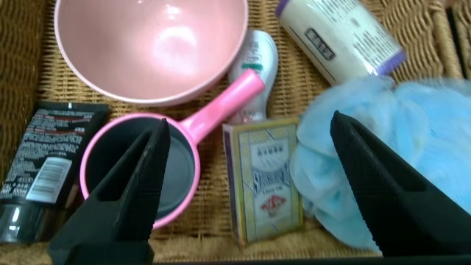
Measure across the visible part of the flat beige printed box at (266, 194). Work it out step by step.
Actual size ≈ 9.3 cm
Edges: (260, 122), (270, 237)
Size in the image = √((270 - 260)² + (237 - 122)²) = 115 px
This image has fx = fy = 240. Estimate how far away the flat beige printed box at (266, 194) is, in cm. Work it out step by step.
Distance from the camera = focal length · actual size / size in the image = 240 · 9.3 / 115 = 19.4 cm
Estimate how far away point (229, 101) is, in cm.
18.7
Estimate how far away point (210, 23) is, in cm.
23.9
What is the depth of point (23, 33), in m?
0.23
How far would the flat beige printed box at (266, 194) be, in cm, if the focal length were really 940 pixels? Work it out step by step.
Distance from the camera = focal length · actual size / size in the image = 940 · 9.3 / 115 = 76.0 cm
